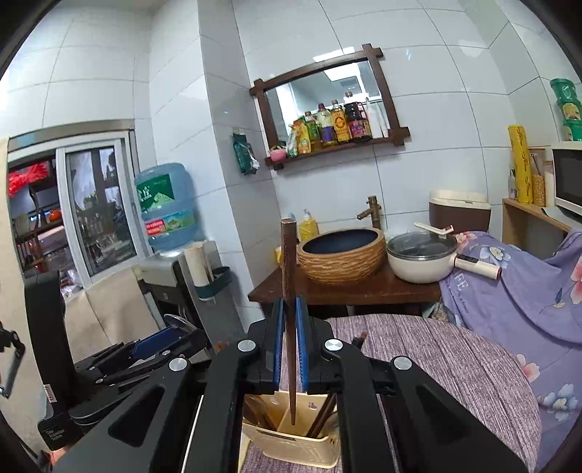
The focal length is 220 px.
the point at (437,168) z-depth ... 891 mm
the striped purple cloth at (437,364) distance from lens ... 367 mm
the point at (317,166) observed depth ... 1151 mm
